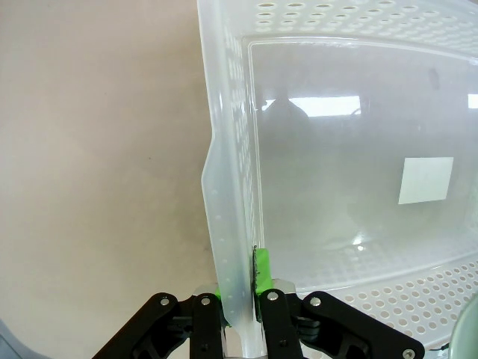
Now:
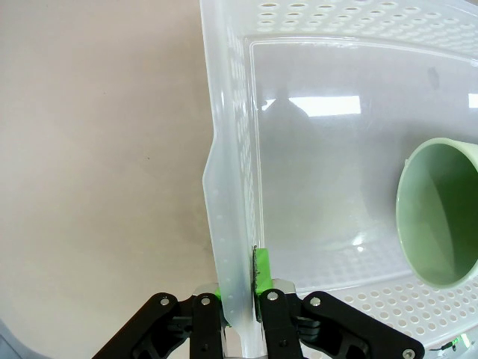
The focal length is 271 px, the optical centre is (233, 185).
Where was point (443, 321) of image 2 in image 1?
[444, 320]
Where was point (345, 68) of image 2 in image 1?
[343, 68]
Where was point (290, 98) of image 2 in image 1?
[289, 98]
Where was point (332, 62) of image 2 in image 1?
[330, 62]
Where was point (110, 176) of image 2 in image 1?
[110, 177]
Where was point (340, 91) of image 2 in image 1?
[338, 91]
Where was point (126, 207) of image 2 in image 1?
[126, 207]
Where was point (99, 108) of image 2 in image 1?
[99, 109]
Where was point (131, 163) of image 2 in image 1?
[130, 163]
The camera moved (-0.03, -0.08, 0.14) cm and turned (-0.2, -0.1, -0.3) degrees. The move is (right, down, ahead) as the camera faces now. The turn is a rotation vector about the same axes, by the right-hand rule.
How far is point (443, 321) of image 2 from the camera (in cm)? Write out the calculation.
Same point in image 1: (444, 320)
Lens distortion: too large to triangulate
Depth by eye: about 16.5 cm
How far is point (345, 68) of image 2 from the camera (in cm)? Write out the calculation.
Same point in image 1: (343, 68)
Lens distortion: too large to triangulate
Depth by eye: about 16.4 cm
